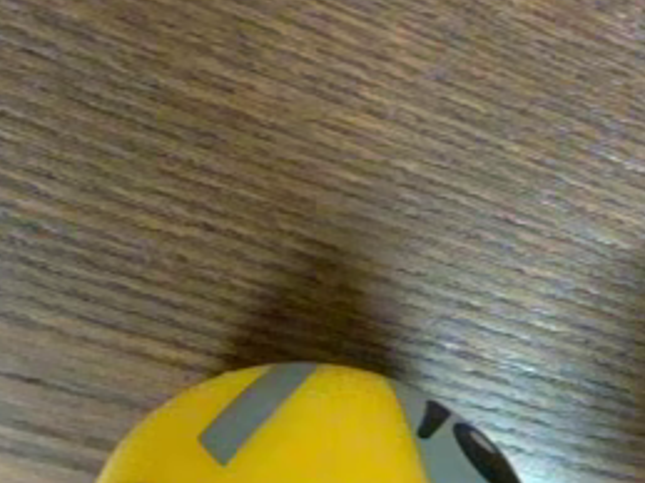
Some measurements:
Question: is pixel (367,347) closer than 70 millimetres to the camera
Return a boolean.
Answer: false

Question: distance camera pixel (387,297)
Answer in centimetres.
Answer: 11.4 centimetres

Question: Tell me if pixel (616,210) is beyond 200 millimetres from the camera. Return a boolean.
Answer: false

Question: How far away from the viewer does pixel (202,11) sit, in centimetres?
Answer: 10.2 centimetres

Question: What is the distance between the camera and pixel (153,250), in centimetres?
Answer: 10.9 centimetres

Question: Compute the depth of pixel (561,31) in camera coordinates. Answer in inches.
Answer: 4.3 inches

